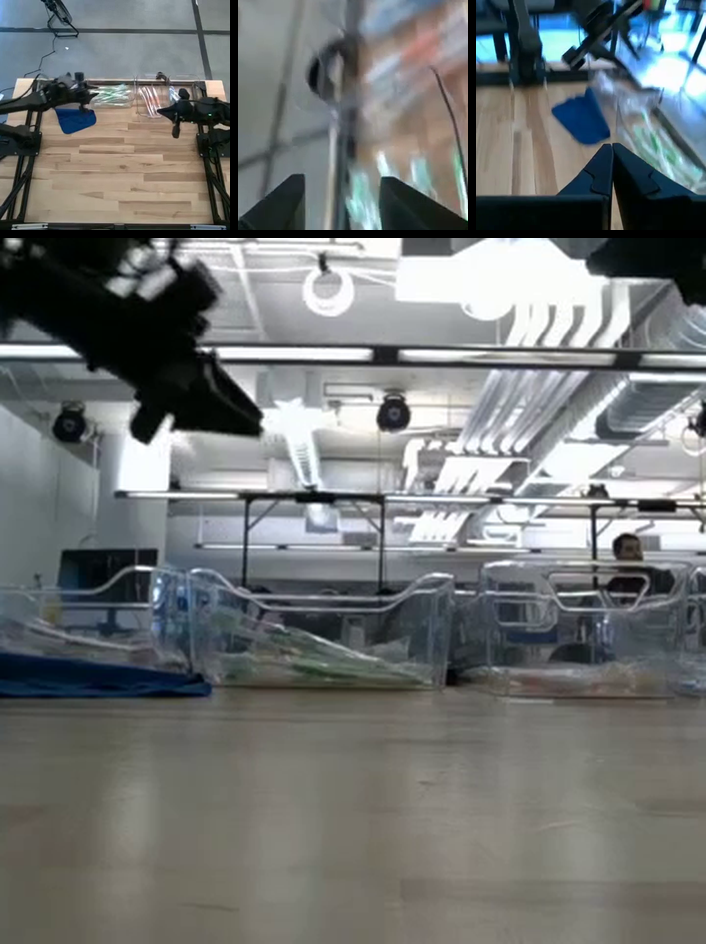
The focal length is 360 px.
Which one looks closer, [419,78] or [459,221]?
[459,221]

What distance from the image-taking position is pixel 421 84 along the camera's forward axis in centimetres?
44.8

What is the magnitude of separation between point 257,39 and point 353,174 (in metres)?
3.319

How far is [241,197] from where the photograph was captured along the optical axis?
7.515 feet

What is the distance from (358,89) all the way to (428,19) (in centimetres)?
12.9

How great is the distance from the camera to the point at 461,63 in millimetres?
428

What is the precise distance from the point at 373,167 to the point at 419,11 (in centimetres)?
24.2

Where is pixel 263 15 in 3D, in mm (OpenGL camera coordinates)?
(-932, 1025, -3713)

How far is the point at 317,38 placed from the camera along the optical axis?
1.770ft

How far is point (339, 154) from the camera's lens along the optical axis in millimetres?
455

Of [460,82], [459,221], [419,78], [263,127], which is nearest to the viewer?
[459,221]

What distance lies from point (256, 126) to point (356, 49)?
7.259 ft

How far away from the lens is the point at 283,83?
271.0 centimetres

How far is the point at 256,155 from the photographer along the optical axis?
8.001 ft

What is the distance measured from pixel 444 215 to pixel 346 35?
50.5 cm

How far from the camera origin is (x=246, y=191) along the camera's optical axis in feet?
7.492

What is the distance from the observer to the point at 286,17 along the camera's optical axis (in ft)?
10.748

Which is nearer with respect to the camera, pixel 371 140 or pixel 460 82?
pixel 460 82

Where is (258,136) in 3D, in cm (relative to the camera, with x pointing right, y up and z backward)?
(-68.3, -15.4, -255.6)

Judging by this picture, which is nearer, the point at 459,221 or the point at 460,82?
the point at 459,221

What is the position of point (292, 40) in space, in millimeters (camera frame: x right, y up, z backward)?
(-503, 603, -2970)

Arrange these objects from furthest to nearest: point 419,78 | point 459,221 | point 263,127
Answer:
point 263,127, point 419,78, point 459,221

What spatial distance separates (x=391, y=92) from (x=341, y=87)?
0.278 ft
